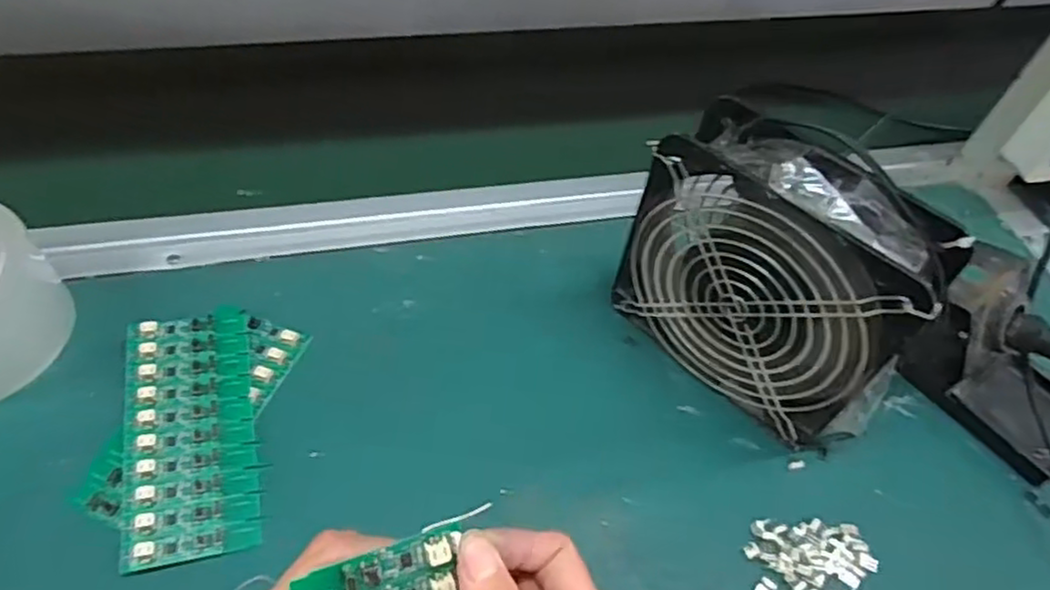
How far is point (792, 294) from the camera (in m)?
0.348
